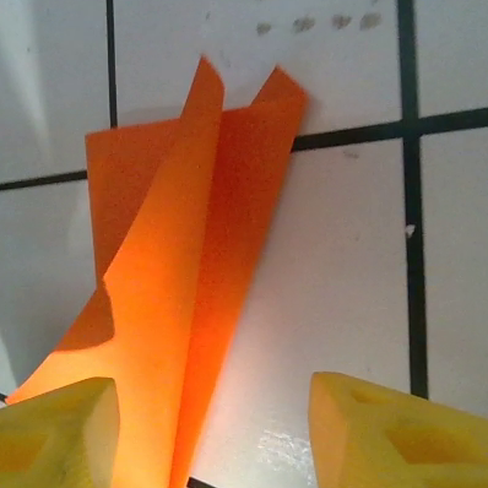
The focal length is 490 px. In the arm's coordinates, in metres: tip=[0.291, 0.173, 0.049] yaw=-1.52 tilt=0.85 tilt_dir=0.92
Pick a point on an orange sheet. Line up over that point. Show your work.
Orange sheet: pixel (194, 266)
Spot straight below the gripper: (311, 362)
Offset right in the picture ≈ -0.024 m
Offset up in the picture ≈ 0.024 m
Picture right, in the arm's axes = (cos(yaw), sin(yaw)) = (cos(-1.52), sin(-1.52)) = (0.051, -0.999)
Picture up, in the arm's axes = (-sin(yaw), cos(yaw)) = (0.999, 0.051)
Move = offset right · picture right + offset up · picture up = -0.024 · (0.051, -0.999) + 0.024 · (0.999, 0.051) = (0.023, 0.025) m
Goal = tip + move = (0.291, 0.173) + (0.023, 0.025) = (0.314, 0.198) m
Length of the move = √(0.023² + 0.025²) = 0.034 m
Lined up already (within 0.02 m)? 0.034 ≥ 0.02, so no
